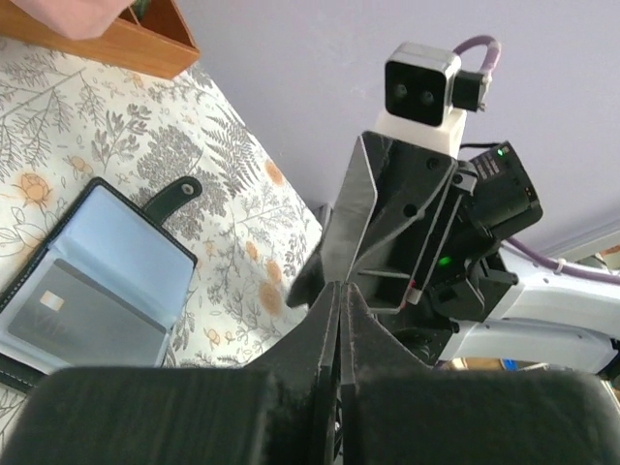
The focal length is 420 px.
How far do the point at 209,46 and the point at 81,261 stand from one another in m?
0.422

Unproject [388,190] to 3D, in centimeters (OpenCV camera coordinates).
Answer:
(4.7, -2.5, 24.2)

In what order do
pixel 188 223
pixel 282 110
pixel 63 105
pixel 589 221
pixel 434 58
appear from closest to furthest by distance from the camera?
pixel 434 58
pixel 63 105
pixel 188 223
pixel 282 110
pixel 589 221

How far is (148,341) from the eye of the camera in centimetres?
28.6

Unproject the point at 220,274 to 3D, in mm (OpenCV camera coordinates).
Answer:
(-83, 40, 401)

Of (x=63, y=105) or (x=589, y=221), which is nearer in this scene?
(x=63, y=105)

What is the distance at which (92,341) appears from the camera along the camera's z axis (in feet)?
0.834

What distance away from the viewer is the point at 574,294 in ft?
1.223

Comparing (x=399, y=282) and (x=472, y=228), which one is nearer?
(x=399, y=282)

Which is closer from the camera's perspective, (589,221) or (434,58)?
(434,58)

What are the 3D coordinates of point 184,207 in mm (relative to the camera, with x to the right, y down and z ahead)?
(-116, -23, 400)

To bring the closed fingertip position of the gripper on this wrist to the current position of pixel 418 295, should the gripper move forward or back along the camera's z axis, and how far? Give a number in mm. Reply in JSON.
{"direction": "forward", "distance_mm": 112}

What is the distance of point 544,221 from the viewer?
70.4 centimetres

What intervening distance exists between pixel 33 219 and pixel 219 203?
198 mm

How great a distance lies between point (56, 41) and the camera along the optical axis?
1.115ft

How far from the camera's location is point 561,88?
573 millimetres

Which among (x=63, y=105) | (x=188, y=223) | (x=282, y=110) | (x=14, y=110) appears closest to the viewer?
(x=14, y=110)

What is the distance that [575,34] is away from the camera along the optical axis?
53.1cm

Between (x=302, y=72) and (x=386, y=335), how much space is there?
57.2 cm

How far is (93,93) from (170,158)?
0.266ft

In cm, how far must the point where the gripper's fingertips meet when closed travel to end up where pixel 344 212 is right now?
9.1

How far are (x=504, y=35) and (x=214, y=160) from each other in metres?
0.420

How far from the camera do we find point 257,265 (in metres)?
0.462

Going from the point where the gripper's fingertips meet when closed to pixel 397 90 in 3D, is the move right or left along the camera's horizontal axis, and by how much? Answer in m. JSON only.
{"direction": "right", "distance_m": 0.044}

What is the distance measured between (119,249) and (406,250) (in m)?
0.195

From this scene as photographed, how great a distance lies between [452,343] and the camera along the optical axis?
40.4cm

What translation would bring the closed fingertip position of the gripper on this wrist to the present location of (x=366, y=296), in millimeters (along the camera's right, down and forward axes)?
(22, 18, 94)
